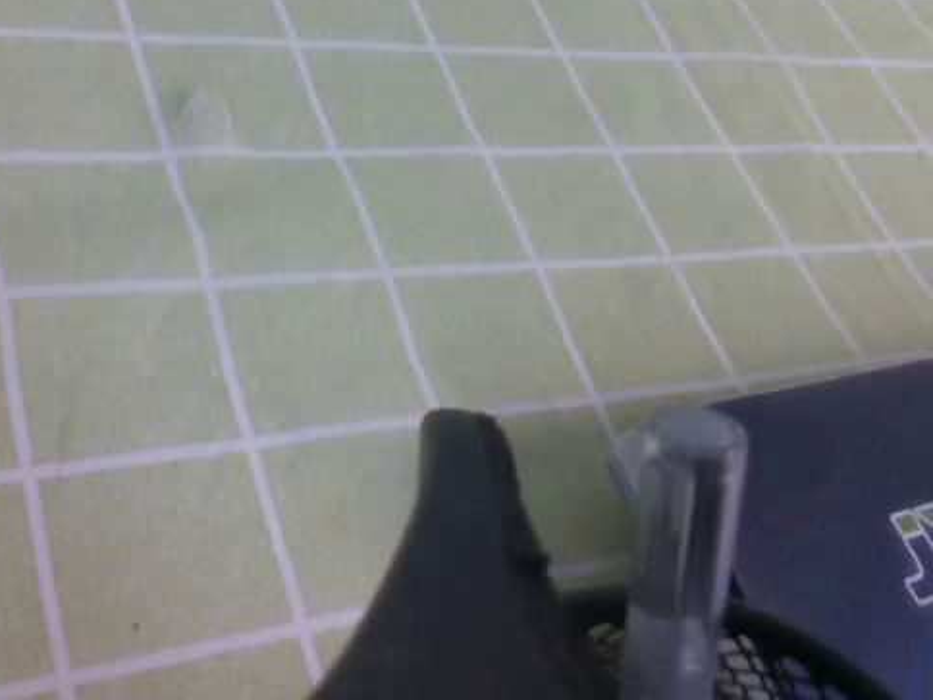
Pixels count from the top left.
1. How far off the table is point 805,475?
3 cm.
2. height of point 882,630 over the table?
3 cm.
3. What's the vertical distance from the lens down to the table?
22 cm.
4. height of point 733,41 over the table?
0 cm.
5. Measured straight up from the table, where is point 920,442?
4 cm.
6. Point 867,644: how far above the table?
3 cm.
